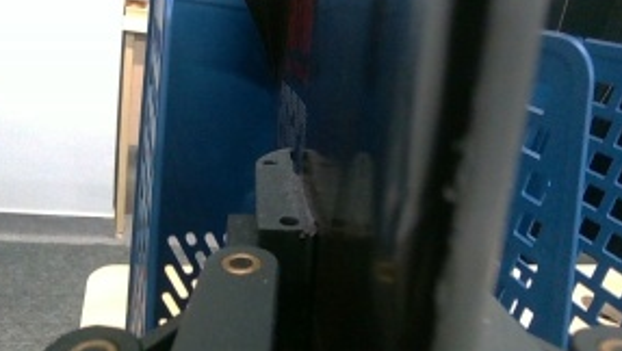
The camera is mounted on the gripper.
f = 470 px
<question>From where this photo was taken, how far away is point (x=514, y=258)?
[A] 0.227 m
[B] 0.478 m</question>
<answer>A</answer>
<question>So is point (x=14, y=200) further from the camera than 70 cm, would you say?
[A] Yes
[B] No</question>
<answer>A</answer>
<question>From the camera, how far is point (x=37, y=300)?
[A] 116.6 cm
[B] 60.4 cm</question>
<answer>A</answer>
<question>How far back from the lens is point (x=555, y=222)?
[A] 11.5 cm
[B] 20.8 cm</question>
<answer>B</answer>
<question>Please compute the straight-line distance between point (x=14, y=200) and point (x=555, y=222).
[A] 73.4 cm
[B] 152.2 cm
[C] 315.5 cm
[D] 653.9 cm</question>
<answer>B</answer>
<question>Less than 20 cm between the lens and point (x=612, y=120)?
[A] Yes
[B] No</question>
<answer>B</answer>
